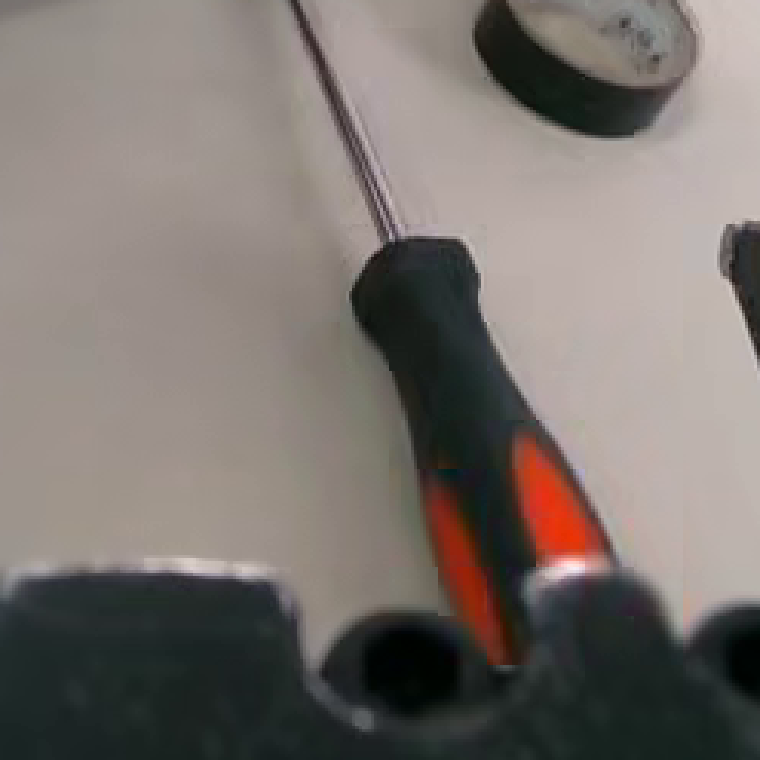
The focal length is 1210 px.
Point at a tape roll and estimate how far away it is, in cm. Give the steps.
Location: (586, 38)
Endpoints: (489, 1), (682, 78)
Size in pixels = sqrt((682 - 489)**2 + (78 - 1)**2) = 208 px
True size ~ 4.9 cm
Depth = focal length * true size / size in pixels = 1210 * 4.9 / 208 = 28.5 cm
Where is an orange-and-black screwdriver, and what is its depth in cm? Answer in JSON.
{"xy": [507, 501], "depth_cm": 19.3}
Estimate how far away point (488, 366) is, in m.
0.209
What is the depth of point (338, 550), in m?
0.199
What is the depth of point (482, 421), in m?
0.202
